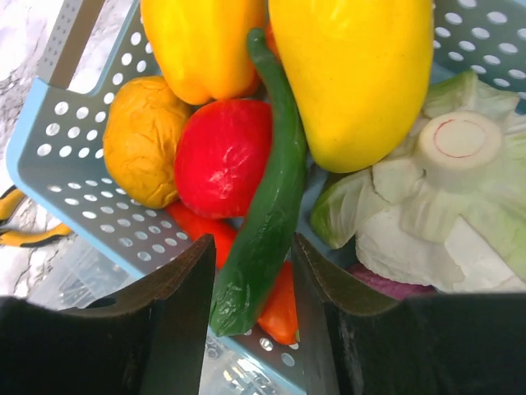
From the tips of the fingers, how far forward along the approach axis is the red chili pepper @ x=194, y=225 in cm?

approx. 5.0cm

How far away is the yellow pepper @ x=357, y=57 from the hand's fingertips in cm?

approx. 8.8cm

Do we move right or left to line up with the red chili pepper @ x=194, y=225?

left

